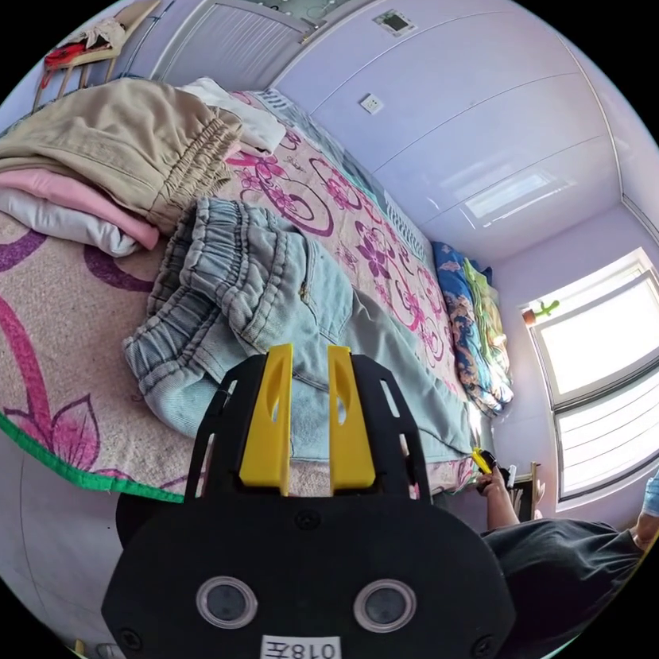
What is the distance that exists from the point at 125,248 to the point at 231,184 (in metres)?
0.25

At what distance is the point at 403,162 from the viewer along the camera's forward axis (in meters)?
1.17

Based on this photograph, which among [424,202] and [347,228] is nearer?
[347,228]

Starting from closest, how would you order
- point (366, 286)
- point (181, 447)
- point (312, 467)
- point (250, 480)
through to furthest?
point (250, 480), point (181, 447), point (312, 467), point (366, 286)

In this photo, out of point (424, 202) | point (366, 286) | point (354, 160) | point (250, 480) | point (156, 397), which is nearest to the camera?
point (250, 480)

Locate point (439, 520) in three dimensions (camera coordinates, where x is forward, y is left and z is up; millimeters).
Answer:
(41, -30, -49)

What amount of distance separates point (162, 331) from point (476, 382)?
1.16 meters

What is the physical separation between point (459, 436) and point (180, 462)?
0.74m

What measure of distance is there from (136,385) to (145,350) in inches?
1.61

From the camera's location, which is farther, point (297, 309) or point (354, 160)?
point (354, 160)

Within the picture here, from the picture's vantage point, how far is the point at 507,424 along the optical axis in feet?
3.71

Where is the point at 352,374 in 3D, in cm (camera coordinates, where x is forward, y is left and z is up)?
(10.0, -1.1, -2.0)

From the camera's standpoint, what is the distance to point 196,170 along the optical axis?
199mm

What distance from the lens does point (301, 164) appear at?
1.832ft

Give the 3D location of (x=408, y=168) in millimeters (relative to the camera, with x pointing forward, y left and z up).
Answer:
(1195, -528, 1051)

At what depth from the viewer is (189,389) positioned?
0.15 m

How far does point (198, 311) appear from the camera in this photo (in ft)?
0.55

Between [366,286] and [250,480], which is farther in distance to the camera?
[366,286]

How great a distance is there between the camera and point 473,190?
121.2 cm

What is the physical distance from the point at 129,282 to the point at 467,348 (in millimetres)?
1204

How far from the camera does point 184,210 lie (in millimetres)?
185

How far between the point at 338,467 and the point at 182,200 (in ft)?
0.90

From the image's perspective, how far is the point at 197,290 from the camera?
159 mm
